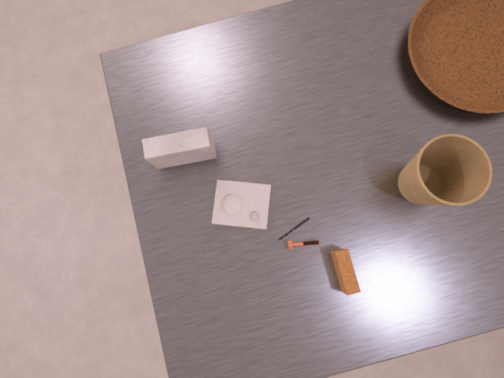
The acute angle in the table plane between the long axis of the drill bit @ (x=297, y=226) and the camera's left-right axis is 35°.
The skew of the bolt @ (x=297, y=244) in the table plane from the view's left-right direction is 5°.
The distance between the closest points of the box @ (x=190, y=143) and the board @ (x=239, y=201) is 3 centimetres.
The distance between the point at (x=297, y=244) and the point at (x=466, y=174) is 23 centimetres.
